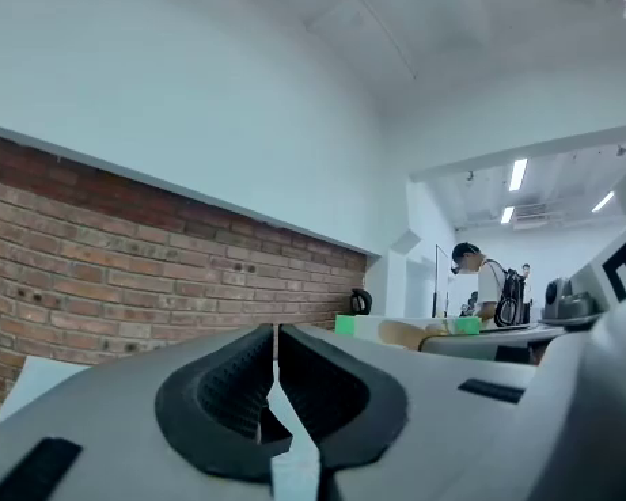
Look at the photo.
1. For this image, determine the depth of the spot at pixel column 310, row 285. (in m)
1.174 metres.
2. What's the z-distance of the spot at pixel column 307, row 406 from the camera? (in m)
0.088 metres.
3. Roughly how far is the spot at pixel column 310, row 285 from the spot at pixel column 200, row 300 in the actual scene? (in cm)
62.2 centimetres.
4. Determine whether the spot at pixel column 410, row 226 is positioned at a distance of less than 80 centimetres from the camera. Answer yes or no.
No.
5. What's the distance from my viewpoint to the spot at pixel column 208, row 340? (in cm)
8.8 centimetres.
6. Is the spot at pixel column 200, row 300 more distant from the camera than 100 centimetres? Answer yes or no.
No.
